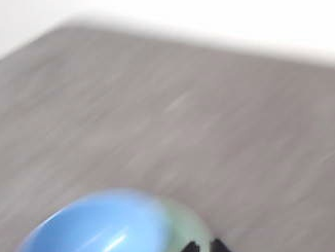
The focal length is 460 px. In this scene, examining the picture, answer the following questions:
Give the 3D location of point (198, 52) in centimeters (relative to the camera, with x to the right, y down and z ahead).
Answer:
(5.6, -13.4, 85.6)

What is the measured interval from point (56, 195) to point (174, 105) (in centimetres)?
23.4

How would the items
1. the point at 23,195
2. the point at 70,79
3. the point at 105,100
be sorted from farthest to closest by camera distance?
1. the point at 70,79
2. the point at 105,100
3. the point at 23,195

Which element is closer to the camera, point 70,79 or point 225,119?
point 225,119

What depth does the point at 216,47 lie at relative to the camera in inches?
33.89

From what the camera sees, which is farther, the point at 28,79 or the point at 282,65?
the point at 28,79

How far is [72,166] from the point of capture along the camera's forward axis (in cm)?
64.1

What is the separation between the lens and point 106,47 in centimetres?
93.1

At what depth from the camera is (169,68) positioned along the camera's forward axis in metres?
0.826

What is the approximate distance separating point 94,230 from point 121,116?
26.2cm

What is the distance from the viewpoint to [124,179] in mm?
600

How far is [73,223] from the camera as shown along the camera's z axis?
0.488m

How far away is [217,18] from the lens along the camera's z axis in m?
0.829

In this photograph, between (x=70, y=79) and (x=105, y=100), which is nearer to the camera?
(x=105, y=100)

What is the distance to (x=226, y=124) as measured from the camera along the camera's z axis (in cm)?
66.5

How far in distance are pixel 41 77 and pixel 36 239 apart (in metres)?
0.460

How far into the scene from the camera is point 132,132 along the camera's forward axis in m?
0.683

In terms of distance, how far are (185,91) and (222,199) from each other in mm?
256

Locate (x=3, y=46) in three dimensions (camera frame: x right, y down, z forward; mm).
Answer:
(-406, -196, 1203)

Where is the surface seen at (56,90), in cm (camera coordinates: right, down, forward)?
(-19.1, -6.0, 81.9)

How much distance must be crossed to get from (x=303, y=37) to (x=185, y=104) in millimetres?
226

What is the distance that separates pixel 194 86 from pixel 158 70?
9.4cm

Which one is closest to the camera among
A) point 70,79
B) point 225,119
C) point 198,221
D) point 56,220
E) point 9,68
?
point 56,220
